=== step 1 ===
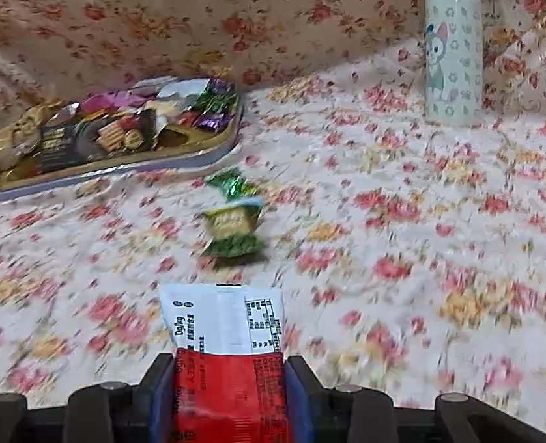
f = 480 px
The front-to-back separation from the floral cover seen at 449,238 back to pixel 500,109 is 148 millimeters.
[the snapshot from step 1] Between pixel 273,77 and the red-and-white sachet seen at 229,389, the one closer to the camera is the red-and-white sachet seen at 229,389.
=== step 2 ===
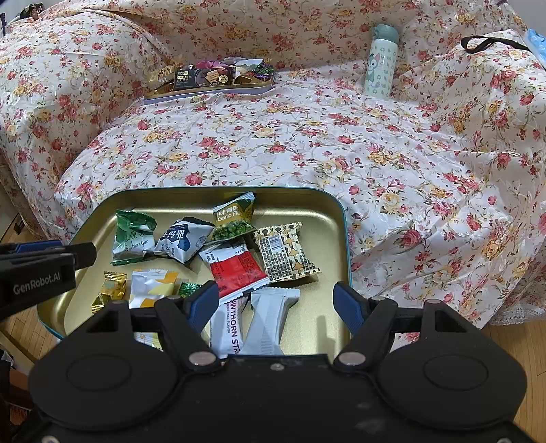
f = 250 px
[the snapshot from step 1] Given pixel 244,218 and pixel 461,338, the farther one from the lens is pixel 244,218.
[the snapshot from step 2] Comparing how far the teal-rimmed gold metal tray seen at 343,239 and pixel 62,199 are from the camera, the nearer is the teal-rimmed gold metal tray seen at 343,239.
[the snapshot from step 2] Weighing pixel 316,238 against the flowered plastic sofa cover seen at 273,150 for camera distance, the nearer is pixel 316,238.
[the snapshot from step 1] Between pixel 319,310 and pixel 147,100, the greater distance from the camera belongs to pixel 147,100.
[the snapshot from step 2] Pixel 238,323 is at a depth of 187 millimeters.
